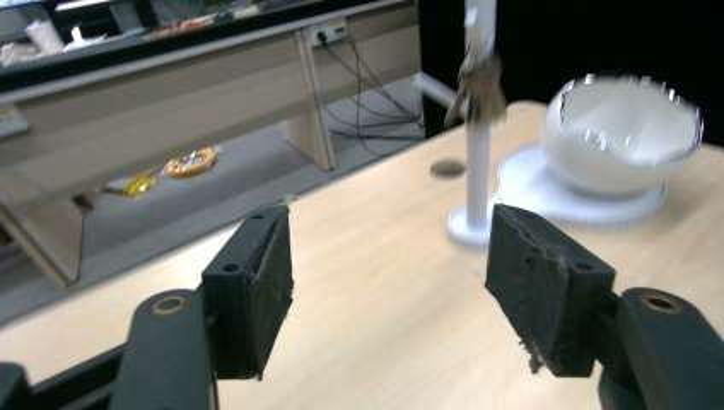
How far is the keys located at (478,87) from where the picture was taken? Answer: 289 mm
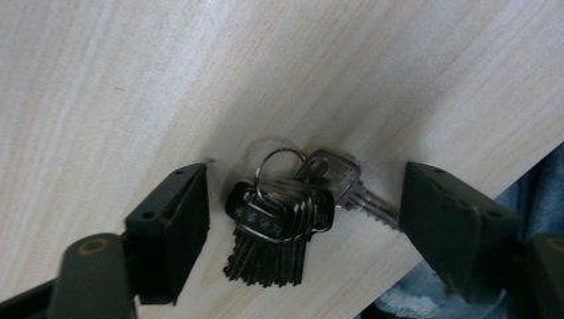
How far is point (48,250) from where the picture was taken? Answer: 123 mm
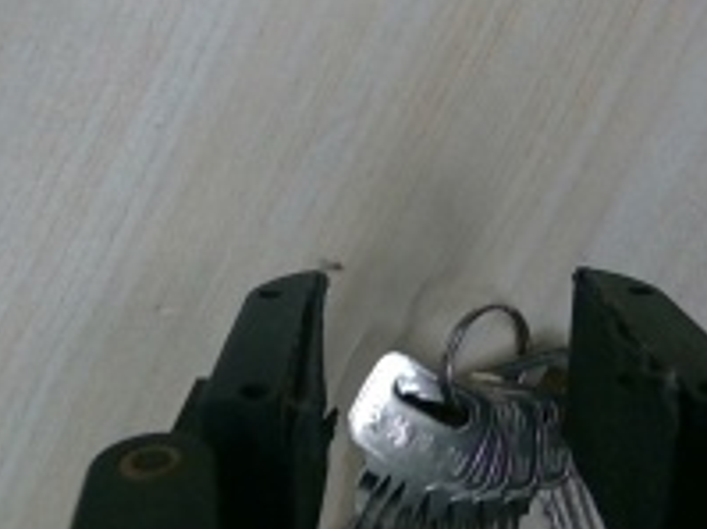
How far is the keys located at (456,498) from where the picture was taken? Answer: 137 mm
